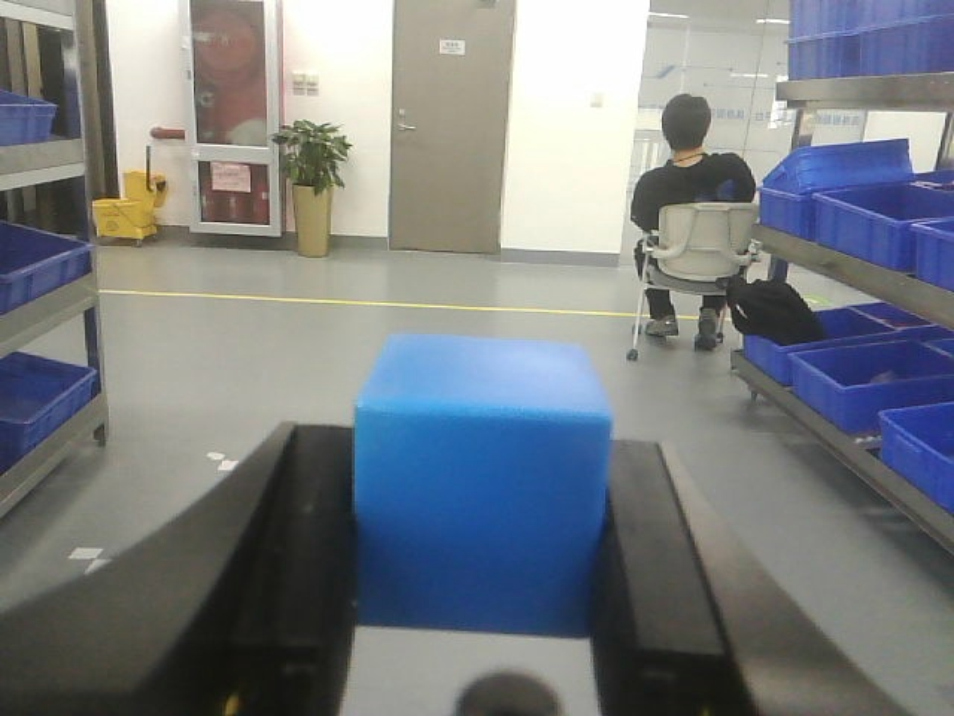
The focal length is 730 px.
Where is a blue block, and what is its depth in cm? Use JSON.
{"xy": [482, 433], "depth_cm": 9.0}
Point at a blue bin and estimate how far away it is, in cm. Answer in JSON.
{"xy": [915, 433], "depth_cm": 204.9}
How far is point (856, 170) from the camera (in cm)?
254.7
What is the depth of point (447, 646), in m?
1.585
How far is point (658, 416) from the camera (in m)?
2.848
